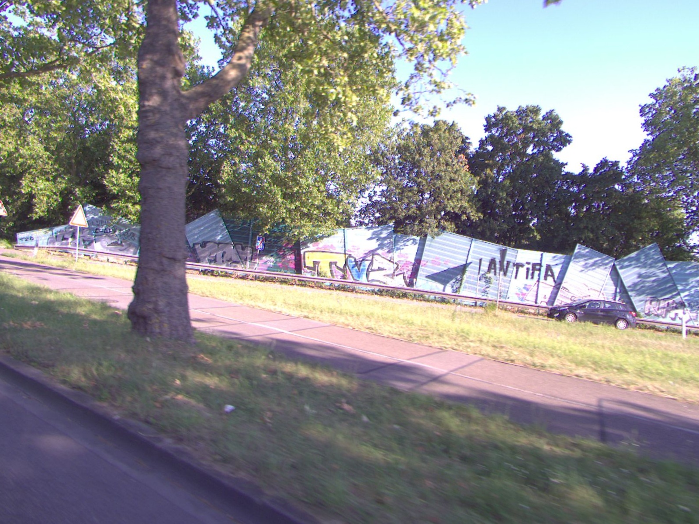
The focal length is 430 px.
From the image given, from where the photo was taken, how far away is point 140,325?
5305 mm

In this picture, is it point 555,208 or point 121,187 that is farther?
point 555,208

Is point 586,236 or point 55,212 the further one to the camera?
point 55,212

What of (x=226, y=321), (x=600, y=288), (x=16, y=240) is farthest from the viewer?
(x=16, y=240)

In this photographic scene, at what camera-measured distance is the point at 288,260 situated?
3036cm

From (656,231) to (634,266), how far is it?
720cm

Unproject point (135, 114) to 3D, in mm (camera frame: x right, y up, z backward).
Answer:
(-2578, 1723, -5452)

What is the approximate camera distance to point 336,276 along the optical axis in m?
29.7

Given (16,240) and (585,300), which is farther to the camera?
(16,240)

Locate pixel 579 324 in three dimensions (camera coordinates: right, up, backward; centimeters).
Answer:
(1109, -291, -2002)

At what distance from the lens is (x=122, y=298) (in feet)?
39.0

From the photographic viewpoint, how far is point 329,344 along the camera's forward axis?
27.7 ft

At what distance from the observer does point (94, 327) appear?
727 centimetres

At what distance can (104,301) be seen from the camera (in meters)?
11.1

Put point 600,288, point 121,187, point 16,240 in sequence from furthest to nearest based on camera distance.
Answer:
1. point 16,240
2. point 121,187
3. point 600,288

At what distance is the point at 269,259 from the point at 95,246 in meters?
12.8

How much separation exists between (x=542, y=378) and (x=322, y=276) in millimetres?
23018

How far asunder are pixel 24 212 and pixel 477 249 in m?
35.7

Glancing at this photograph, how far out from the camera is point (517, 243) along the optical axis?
1554 inches

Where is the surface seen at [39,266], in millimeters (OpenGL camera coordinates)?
(-13311, -205, -19506)

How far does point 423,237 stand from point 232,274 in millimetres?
14046

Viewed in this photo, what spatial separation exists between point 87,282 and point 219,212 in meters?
16.7

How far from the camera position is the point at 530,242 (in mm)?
31785
